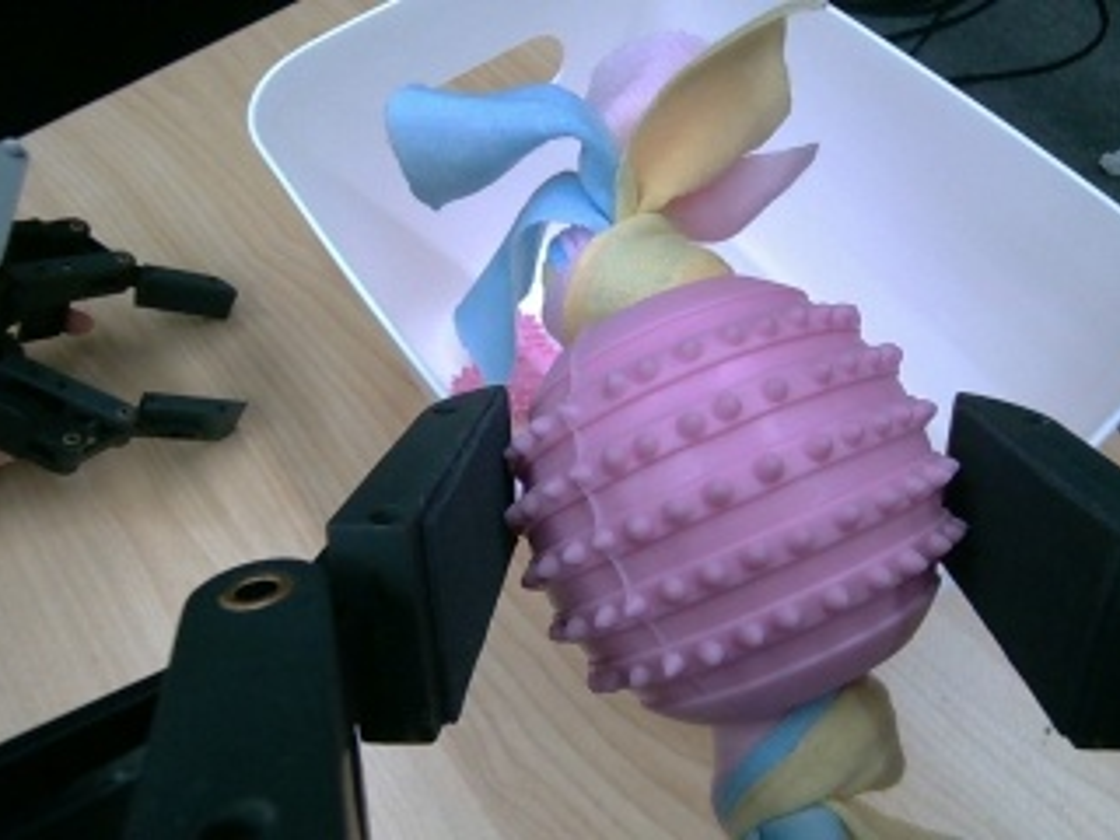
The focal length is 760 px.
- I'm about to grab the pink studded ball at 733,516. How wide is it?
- 4.9 centimetres
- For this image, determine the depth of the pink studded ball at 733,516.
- 7.9 centimetres
